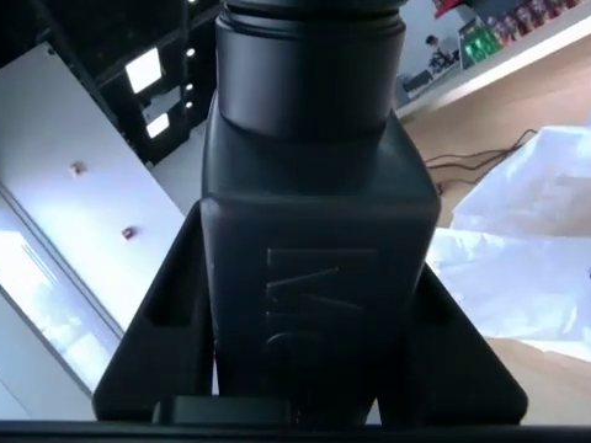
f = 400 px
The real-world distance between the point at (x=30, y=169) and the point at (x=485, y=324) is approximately three hundred forty centimetres.
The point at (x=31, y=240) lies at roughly two hundred eighty-one centimetres from the camera.
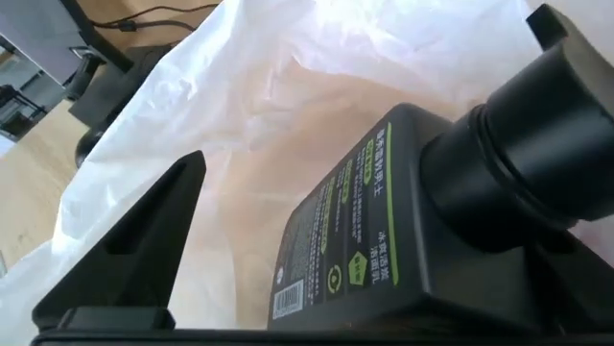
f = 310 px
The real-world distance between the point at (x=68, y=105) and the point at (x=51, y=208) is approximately thirty centimetres.
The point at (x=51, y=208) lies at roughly forty-six centimetres from the camera.
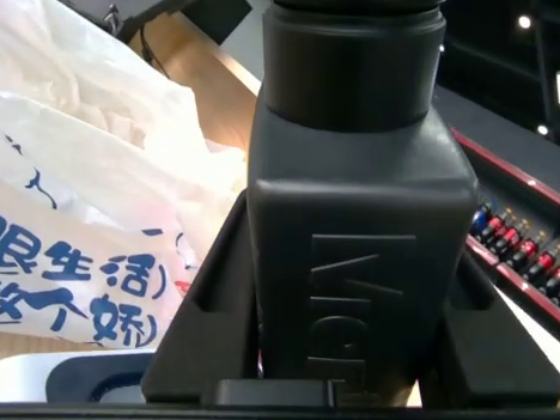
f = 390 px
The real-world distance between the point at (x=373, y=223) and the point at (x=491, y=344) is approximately four centimetres.
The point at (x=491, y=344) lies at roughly seven centimetres from the camera.
